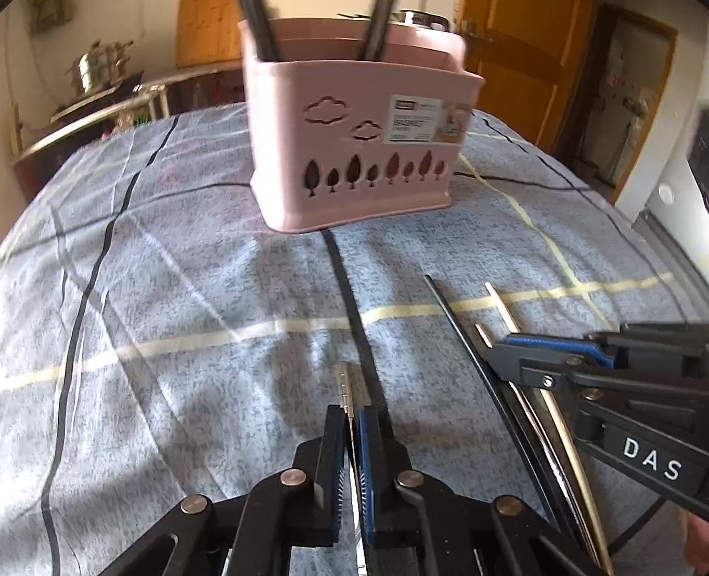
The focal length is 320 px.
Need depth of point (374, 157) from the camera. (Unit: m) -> 0.193 m.
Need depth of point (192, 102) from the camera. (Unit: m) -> 1.114 m.
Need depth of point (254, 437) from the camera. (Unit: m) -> 0.111 m.
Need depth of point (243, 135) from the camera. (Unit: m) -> 0.320 m.
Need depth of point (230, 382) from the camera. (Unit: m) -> 0.126 m.
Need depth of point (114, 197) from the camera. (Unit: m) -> 0.232 m.
